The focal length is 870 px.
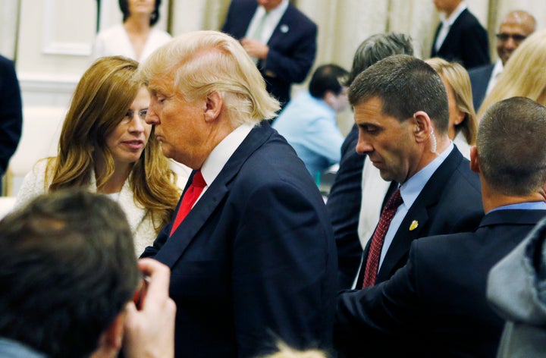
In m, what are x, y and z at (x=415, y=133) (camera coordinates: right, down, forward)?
(0.42, -0.13, 2.58)

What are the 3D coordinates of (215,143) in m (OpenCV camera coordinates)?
(-0.15, -0.09, 2.29)

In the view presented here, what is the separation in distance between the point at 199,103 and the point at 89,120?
2.37ft

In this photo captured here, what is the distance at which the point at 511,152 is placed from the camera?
2078 mm

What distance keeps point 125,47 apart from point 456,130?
9.39 feet

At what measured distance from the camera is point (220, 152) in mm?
2258

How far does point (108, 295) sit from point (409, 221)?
1.38 m

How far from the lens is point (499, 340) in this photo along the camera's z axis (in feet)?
6.42

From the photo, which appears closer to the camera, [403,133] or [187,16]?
[403,133]

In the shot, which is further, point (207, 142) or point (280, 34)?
point (280, 34)

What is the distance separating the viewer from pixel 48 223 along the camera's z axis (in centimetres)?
123

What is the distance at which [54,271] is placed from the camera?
1.17 m

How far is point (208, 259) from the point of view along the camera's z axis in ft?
6.85

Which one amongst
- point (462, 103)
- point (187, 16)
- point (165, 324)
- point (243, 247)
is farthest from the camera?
point (187, 16)

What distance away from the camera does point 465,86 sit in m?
3.29

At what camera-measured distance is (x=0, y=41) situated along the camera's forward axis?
6750mm

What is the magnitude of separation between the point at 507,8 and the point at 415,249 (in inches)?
226

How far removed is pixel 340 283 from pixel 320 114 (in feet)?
6.65

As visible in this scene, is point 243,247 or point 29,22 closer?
point 243,247

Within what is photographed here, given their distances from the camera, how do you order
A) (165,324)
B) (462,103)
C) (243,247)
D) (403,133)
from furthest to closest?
(462,103) → (403,133) → (243,247) → (165,324)

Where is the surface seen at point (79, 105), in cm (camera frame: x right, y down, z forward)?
(-64, -24, 288)

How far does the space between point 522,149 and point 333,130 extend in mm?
3110

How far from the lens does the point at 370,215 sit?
306 centimetres
